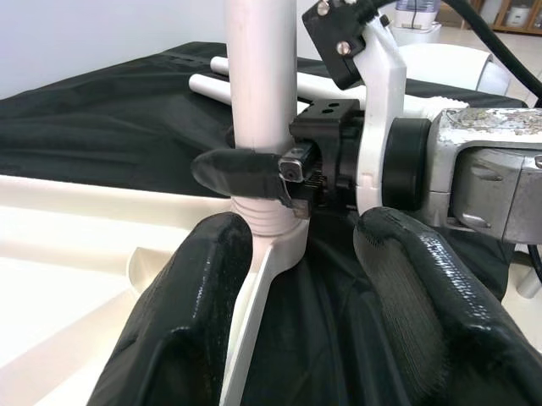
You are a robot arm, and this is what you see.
does the corner socket sit closer to the lens than pixel column 255, row 172 does
no
